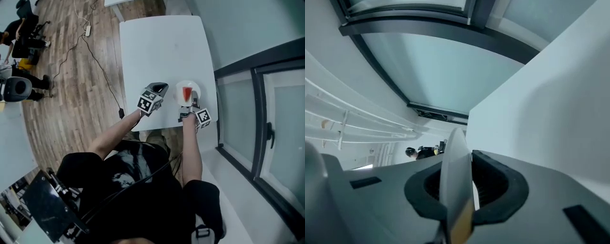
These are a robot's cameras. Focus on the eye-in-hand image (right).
40 inches: is the spot at pixel 474,58 farther than that from the camera? No.
Depth check: is the spot at pixel 408,47 in front of the spot at pixel 487,130 from the camera's point of view? No.
How far is it from the spot at pixel 424,100 over to the spot at pixel 474,58? Measure in inches. Around 53.1 inches.
